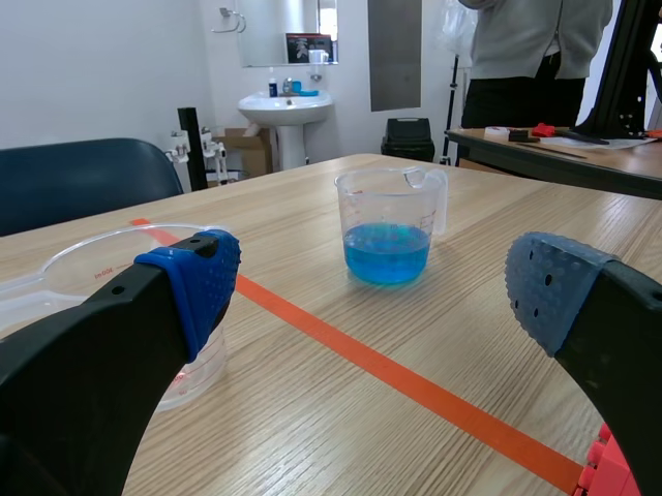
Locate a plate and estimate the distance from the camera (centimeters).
can't see any plate

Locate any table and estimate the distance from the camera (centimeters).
(486, 342), 28.3 cm

